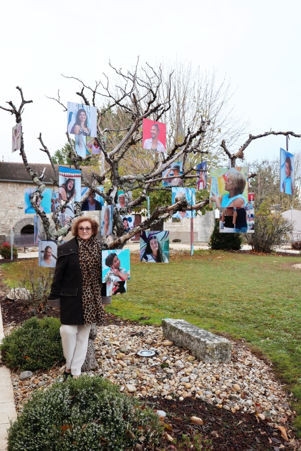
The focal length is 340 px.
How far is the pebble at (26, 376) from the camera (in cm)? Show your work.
Endpoints: (18, 377), (32, 372)
Actual size: about 18.4 cm
Apparent size = sqrt((32 - 18)^2 + (377 - 372)^2) = 15 px
Distance = focal length * actual size / apparent size = 340 * 18.4 / 15 = 417.1 cm
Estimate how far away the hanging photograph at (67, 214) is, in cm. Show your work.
Endpoints: (75, 205), (59, 221)
Actual size: about 32.9 cm
Apparent size = sqrt((75 - 59)^2 + (221 - 205)^2) = 23 px
Distance = focal length * actual size / apparent size = 340 * 32.9 / 23 = 486.3 cm
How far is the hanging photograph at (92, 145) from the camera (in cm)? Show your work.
Endpoints: (90, 140), (99, 153)
Actual size: about 25.5 cm
Apparent size = sqrt((99 - 90)^2 + (153 - 140)^2) = 16 px
Distance = focal length * actual size / apparent size = 340 * 25.5 / 16 = 541.9 cm
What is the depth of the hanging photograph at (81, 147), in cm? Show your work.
Endpoints: (80, 135), (80, 156)
Actual size: about 28.1 cm
Apparent size = 156 - 135 = 21 px
Distance = focal length * actual size / apparent size = 340 * 28.1 / 21 = 455.0 cm
